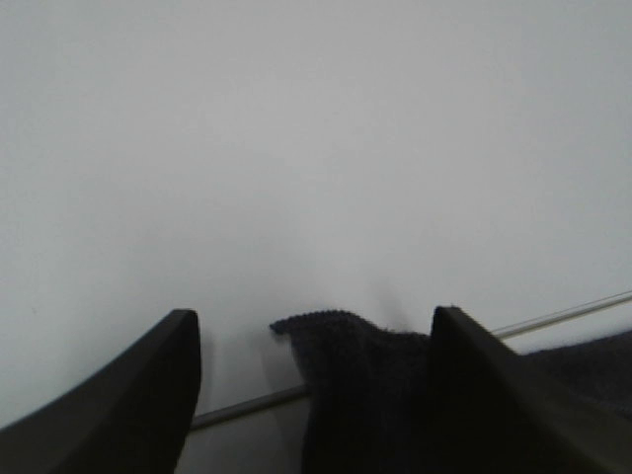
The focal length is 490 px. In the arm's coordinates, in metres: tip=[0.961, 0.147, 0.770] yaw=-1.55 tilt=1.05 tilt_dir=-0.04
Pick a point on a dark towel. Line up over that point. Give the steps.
Dark towel: at (362, 370)
Spot straight below the gripper: (298, 393)
Offset right in the image ≈ 0.018 m
Offset up in the image ≈ 0.005 m
Image right, in the arm's axes = (cos(yaw), sin(yaw)) = (cos(-1.55), sin(-1.55)) = (0.021, -1.000)
Image up, in the arm's axes = (-sin(yaw), cos(yaw)) = (1.000, 0.021)
Move = offset right · image right + offset up · image up = 0.018 · (0.021, -1.000) + 0.005 · (1.000, 0.021) = (0.005, -0.018) m
New position = tip + move = (0.961, 0.147) + (0.005, -0.018) = (0.966, 0.129) m
Distance to move = √(0.005² + (-0.018)²) = 0.019 m
Lined up before moving (within 0.02 m)? 0.019 < 0.02, so yes
